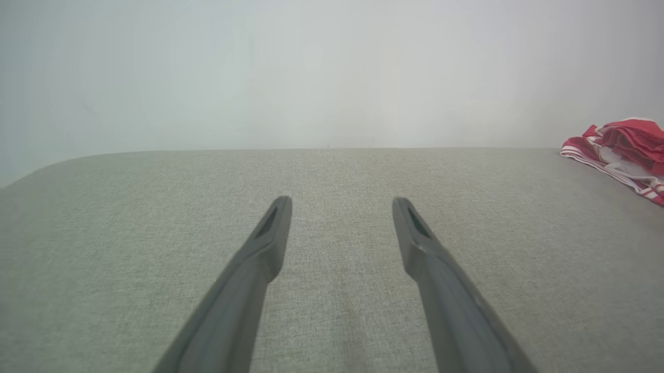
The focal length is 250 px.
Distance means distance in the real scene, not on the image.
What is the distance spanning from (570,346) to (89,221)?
1.322 feet

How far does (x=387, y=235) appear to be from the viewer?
225 millimetres

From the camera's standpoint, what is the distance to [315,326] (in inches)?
6.27

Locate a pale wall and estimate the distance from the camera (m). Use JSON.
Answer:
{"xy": [332, 72], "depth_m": 0.506}

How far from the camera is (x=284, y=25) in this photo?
0.447 meters

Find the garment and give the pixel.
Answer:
(625, 147)

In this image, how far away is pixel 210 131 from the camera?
1.725 ft

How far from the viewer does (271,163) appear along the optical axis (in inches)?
13.20

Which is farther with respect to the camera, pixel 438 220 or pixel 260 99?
pixel 260 99

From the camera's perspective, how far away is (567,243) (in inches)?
9.15

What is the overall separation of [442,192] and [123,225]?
1.074 feet

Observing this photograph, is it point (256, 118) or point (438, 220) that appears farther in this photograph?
point (256, 118)

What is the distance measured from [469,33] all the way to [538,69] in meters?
0.221

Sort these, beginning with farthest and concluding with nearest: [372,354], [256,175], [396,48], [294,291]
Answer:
[396,48], [256,175], [294,291], [372,354]

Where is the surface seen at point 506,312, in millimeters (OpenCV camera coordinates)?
(125, 82, 175)

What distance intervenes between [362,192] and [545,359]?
199 mm

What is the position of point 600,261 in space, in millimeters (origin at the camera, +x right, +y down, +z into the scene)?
(248, 59, 217)

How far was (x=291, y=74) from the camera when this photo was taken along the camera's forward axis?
1.624 feet

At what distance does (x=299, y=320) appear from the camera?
162 mm
